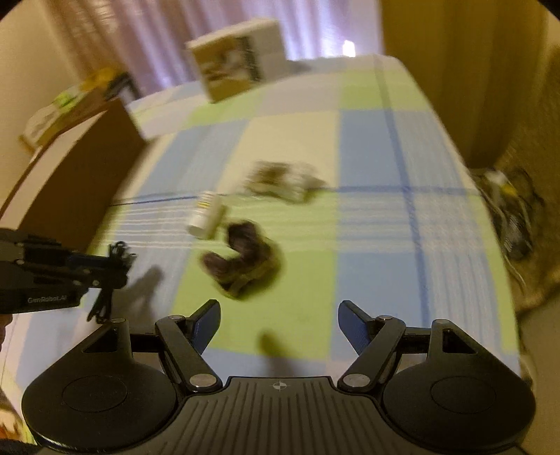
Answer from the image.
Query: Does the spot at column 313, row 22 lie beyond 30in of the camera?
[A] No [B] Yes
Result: B
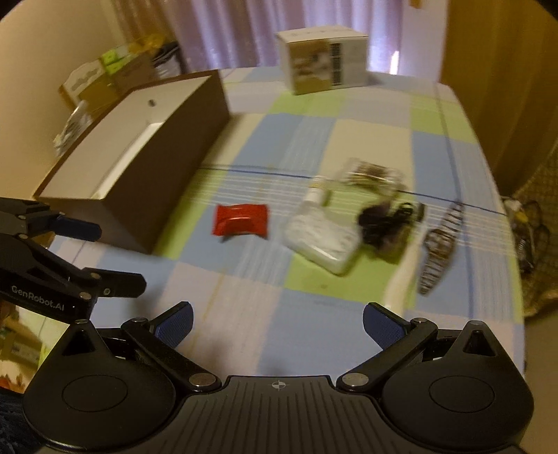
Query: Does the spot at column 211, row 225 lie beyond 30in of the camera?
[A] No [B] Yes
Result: A
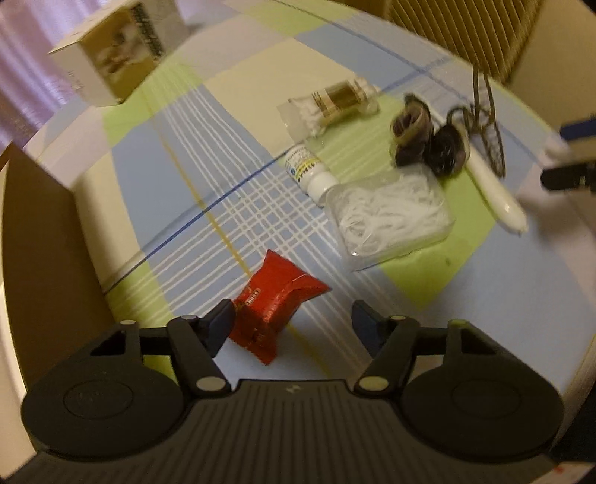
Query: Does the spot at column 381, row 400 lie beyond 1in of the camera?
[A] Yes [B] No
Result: A
